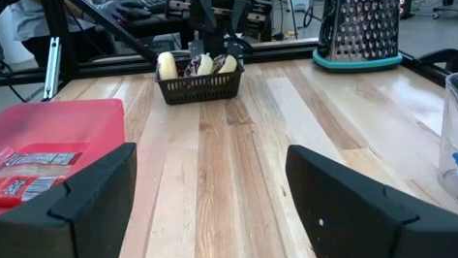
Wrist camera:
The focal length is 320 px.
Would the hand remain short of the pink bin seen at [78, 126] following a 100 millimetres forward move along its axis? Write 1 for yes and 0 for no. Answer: 1
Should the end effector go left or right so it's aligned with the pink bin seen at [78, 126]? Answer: I'd say left.
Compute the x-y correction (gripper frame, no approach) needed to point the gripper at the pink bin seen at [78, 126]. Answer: It's 169 millimetres left and 143 millimetres down.
